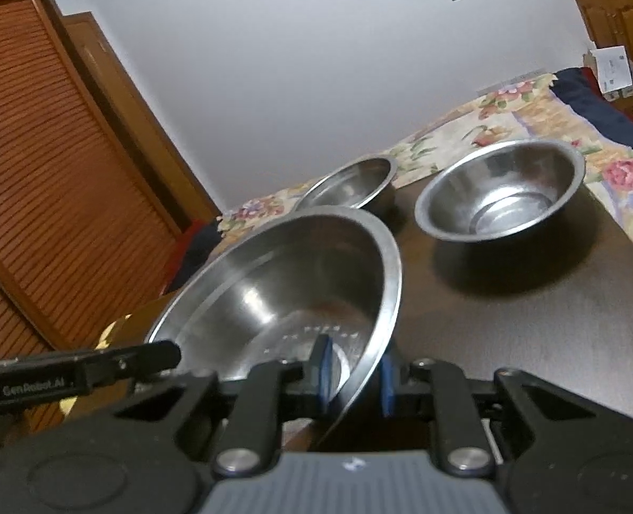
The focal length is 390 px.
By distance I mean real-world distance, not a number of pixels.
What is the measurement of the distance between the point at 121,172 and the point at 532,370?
144.1cm

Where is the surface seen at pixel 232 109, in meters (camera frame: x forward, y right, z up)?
(2.172, -0.509, 0.863)

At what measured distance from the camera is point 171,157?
229.7 centimetres

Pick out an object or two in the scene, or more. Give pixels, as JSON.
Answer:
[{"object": "slatted wooden wardrobe", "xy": [19, 159]}]

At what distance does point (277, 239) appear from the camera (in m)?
0.22

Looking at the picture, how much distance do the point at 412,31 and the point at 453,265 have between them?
1909 mm

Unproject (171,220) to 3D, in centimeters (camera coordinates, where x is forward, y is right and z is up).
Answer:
(145.2, -56.3, 13.9)

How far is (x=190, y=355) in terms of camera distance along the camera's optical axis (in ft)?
0.70

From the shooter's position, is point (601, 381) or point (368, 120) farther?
point (368, 120)

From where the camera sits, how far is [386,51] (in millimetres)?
1829

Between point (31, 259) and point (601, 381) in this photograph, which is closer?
point (601, 381)

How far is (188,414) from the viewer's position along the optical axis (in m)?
0.07

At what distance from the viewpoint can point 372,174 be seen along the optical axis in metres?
0.41

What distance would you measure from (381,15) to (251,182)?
4.168ft

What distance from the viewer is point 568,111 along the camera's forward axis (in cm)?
88.1

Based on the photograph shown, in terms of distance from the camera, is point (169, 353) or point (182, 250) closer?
point (169, 353)

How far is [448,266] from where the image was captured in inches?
10.82

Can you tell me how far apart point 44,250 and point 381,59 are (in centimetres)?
176.6
